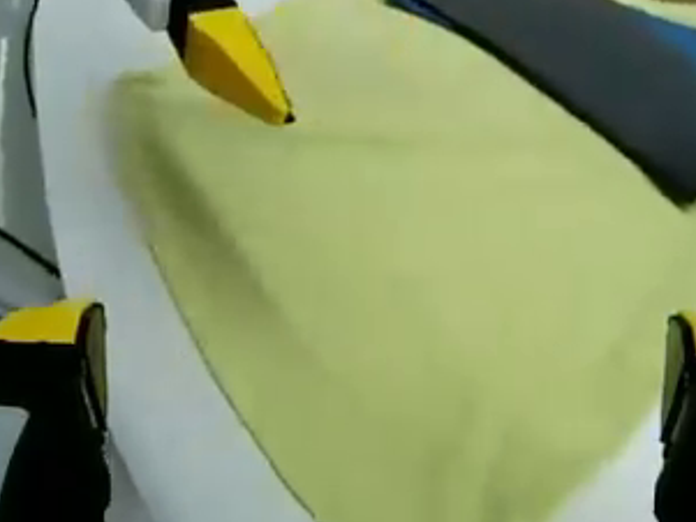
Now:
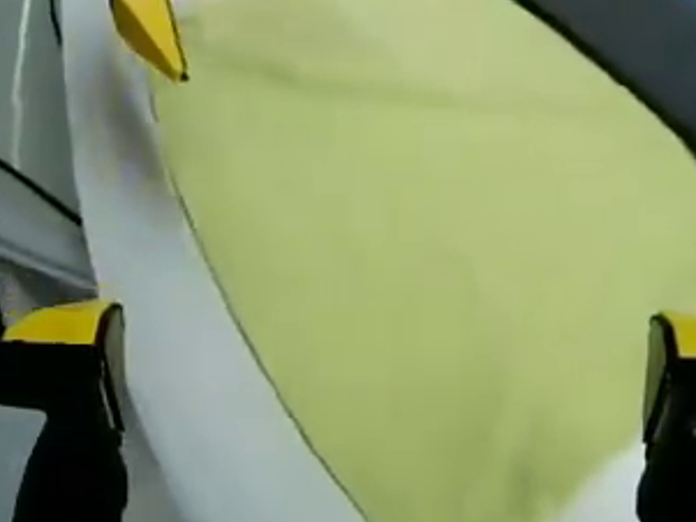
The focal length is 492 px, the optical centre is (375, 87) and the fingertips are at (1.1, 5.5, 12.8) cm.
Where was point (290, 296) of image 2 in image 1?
[258, 339]
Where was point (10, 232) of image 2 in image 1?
out of view
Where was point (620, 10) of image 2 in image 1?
[576, 42]
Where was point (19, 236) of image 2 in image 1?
[3, 293]
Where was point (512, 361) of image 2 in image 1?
[478, 392]
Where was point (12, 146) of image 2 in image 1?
out of view
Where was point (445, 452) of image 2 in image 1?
[416, 482]
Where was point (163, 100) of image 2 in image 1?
[136, 155]
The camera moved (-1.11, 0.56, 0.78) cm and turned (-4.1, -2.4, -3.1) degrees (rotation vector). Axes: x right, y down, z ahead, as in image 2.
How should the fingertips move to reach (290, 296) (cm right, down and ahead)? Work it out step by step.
In image 1: (258, 339)
Lens distortion: too large to triangulate
Depth ≈ 18.0 cm
Right of the camera ≈ -3.4 cm
Down from the camera ≈ 8.3 cm
From the fingertips = (right, down, depth) − fingertips = (-3.4, 8.3, 18.0) − (1.1, 5.5, 12.8) = (-4.5, 2.8, 5.2) cm
If I closed now, would that point be between the fingertips? no
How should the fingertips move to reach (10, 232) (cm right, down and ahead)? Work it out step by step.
In image 1: out of view, so can't triangulate
Depth ≈ 18.0 cm
Right of the camera ≈ -17.5 cm
Down from the camera ≈ 6.9 cm
From the fingertips = (right, down, depth) − fingertips = (-17.5, 6.9, 18.0) − (1.1, 5.5, 12.8) = (-18.6, 1.4, 5.2) cm
If I closed now, would that point be between the fingertips? no
